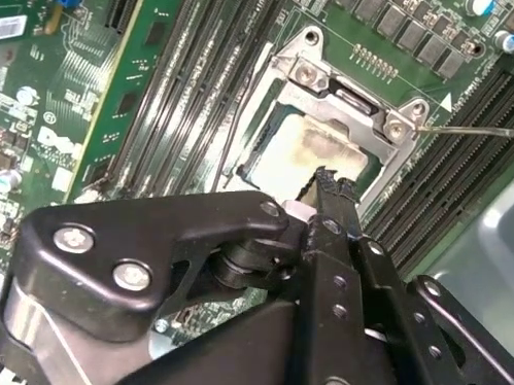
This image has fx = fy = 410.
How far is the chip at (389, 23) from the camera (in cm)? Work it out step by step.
Real size ≈ 1.1 cm
Endpoints: (384, 35), (398, 8)
Apparent size = √((398 - 384)² + (35 - 8)²) = 30 px
Depth = focal length · real size / apparent size = 410 · 1.1 / 30 = 15.0 cm
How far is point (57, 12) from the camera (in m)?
0.151
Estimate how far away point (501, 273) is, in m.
0.185
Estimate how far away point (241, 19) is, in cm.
16.0
